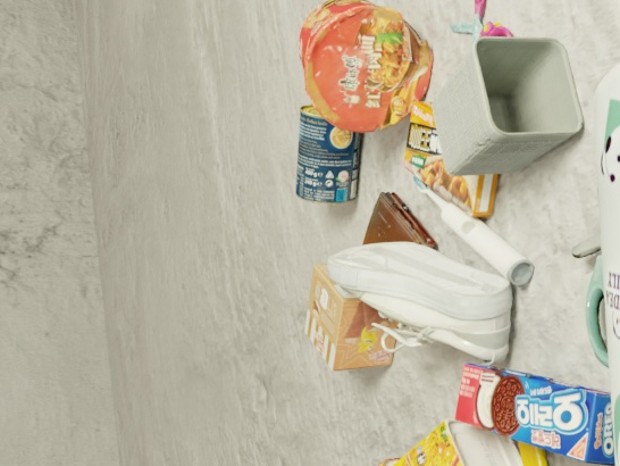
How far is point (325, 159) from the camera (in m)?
1.234
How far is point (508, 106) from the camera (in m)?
0.871
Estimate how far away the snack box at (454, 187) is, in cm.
105.7
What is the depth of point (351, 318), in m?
1.190
